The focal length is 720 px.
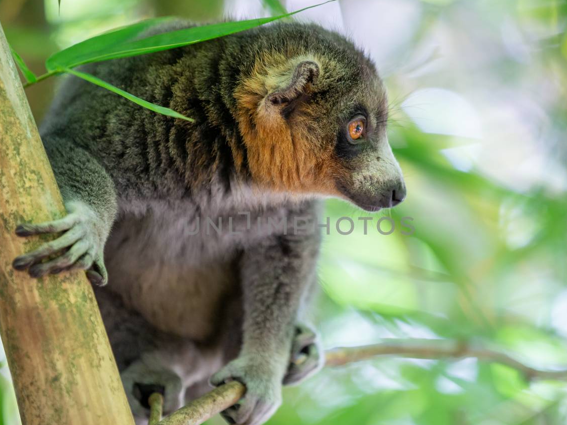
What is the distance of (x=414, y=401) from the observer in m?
5.06

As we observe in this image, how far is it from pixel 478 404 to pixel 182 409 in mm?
2905

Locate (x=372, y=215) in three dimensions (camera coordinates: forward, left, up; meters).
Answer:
(3.40, -0.42, -0.01)

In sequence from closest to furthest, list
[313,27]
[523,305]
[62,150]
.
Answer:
[62,150]
[313,27]
[523,305]

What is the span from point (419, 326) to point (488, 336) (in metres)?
0.72

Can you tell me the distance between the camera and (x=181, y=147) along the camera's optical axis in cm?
295

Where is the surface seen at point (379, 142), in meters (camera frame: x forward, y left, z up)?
(3.15, -0.42, 0.31)

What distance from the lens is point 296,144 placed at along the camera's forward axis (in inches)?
121

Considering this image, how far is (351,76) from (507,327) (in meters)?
3.46

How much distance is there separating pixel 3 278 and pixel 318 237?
6.67 feet

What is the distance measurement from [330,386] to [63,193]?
339 cm

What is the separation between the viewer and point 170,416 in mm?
2193

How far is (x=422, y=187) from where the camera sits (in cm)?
675

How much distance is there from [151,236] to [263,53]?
949 mm

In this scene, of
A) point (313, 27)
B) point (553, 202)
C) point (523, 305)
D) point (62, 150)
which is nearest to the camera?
point (62, 150)

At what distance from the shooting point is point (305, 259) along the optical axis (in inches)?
138

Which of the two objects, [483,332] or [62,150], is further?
[483,332]

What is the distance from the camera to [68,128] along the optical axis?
2.91 metres

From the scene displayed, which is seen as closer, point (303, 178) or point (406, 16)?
point (303, 178)

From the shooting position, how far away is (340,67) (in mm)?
3103

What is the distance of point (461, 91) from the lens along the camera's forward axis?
24.3 ft

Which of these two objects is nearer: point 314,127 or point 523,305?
point 314,127

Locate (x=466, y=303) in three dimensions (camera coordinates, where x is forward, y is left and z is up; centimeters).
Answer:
(507, -129, -64)
